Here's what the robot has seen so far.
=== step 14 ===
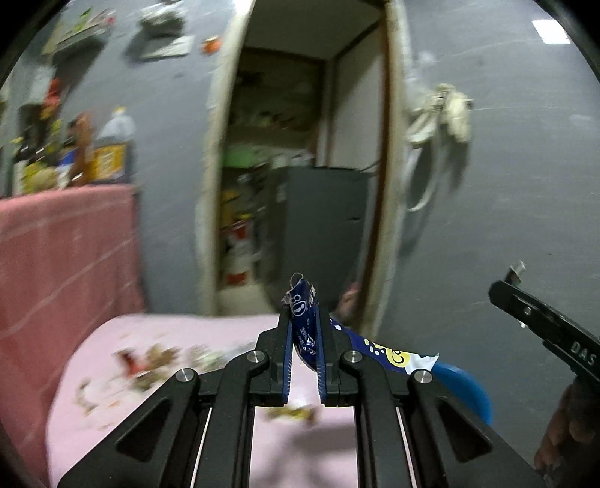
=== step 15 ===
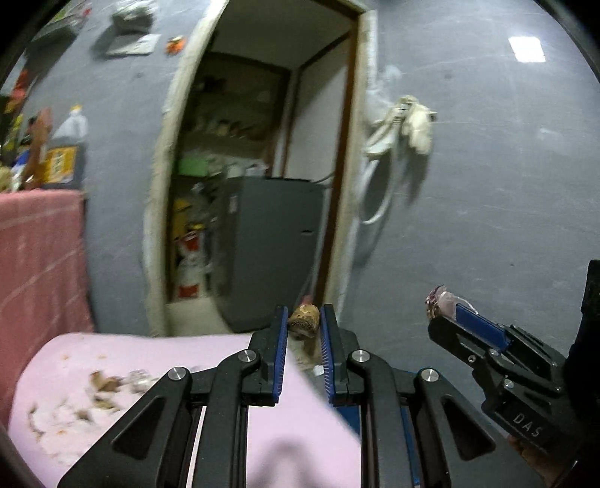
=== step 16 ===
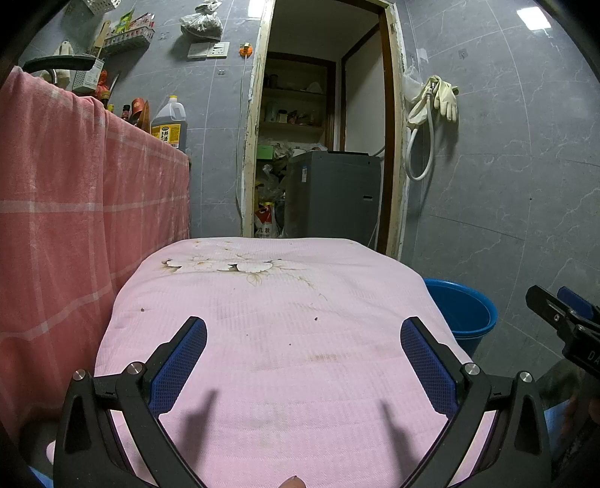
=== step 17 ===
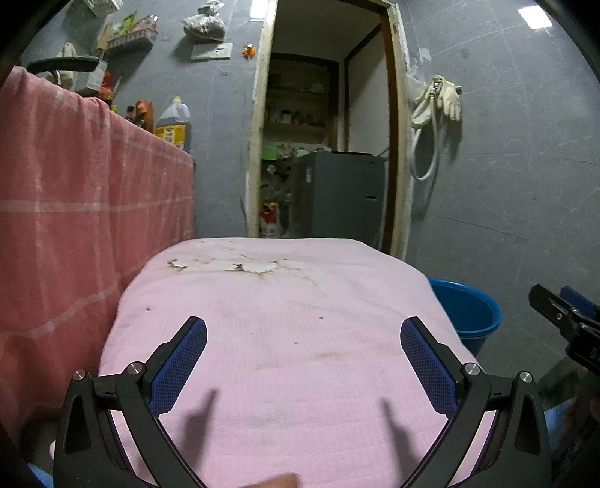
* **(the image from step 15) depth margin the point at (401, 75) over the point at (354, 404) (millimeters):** 680
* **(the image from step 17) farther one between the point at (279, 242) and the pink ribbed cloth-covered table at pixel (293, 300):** point at (279, 242)
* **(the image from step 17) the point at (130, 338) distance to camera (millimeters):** 158
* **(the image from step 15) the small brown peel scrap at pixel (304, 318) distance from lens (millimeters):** 120
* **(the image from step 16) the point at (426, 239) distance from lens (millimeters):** 1029
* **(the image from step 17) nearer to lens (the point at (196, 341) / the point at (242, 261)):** point at (196, 341)
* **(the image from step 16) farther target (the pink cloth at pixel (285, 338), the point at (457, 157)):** point at (457, 157)
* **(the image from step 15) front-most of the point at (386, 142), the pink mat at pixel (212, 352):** pink mat at pixel (212, 352)
